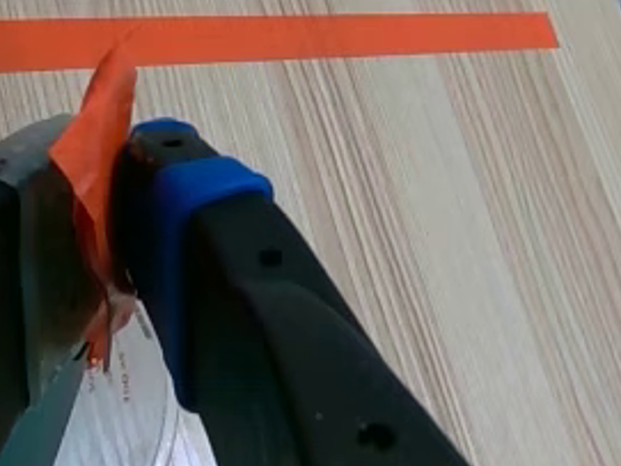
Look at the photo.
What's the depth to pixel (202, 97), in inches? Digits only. 13.2
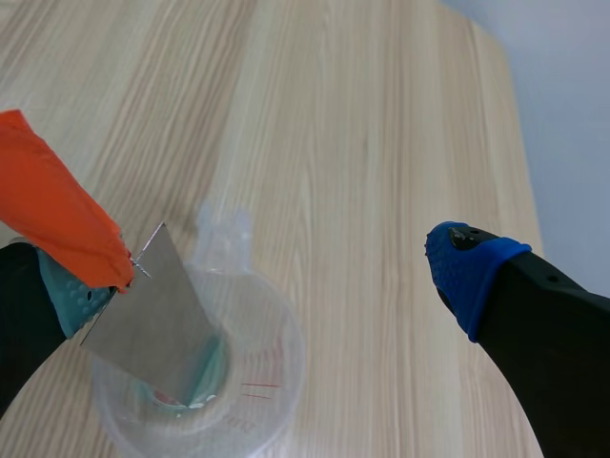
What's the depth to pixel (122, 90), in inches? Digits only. 11.4
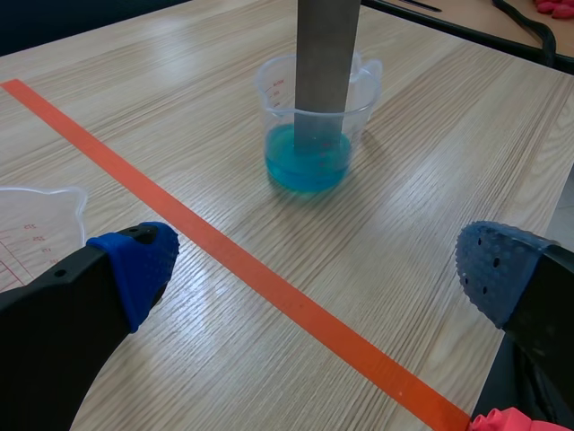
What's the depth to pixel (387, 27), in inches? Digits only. 22.4
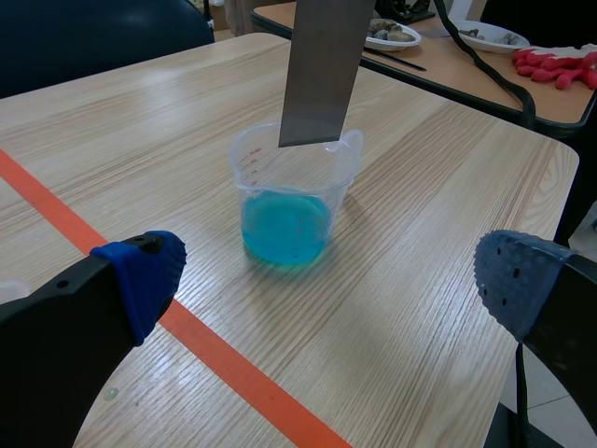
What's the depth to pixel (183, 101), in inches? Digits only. 19.4
